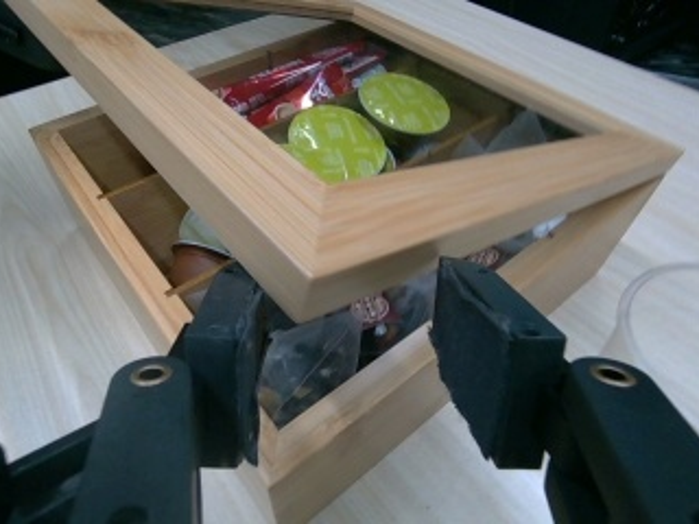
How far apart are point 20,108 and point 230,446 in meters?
0.435

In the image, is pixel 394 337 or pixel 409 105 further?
pixel 409 105

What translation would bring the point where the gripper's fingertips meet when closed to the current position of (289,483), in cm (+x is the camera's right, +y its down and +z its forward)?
(-1.7, 6.0, 2.7)

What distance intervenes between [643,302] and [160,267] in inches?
8.67

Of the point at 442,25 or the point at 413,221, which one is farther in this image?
the point at 442,25

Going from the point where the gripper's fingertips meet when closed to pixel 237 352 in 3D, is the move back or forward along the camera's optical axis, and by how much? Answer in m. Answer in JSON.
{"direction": "back", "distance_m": 0.043}

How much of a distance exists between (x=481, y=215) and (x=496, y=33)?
1.506 feet

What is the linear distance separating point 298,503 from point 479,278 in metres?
0.116

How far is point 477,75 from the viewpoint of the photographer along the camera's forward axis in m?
0.270

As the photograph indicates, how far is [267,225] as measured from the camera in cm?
9.1

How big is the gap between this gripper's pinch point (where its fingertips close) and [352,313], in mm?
73

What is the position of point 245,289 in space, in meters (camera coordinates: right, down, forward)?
(-0.019, 0.005, 0.085)

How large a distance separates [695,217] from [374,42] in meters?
0.242

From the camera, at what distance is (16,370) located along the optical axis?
0.745 feet

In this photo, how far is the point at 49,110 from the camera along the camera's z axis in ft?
1.249

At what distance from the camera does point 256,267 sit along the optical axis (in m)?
0.095

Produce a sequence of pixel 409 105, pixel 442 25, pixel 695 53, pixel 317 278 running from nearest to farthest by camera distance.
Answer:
pixel 317 278 < pixel 409 105 < pixel 442 25 < pixel 695 53

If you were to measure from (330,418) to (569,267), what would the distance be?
0.446ft

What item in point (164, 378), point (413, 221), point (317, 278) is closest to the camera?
point (164, 378)

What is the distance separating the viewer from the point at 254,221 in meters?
0.091

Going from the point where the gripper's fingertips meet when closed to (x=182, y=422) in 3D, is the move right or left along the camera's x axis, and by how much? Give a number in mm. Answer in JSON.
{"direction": "left", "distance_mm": 19}

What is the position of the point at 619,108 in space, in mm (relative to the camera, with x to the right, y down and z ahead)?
(229, -132, 424)

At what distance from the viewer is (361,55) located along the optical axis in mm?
300

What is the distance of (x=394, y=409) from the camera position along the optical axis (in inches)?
6.69

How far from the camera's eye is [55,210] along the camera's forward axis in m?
0.303

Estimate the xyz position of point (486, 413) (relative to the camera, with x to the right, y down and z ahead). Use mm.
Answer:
(22, 24, 78)

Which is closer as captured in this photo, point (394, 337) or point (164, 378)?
point (164, 378)
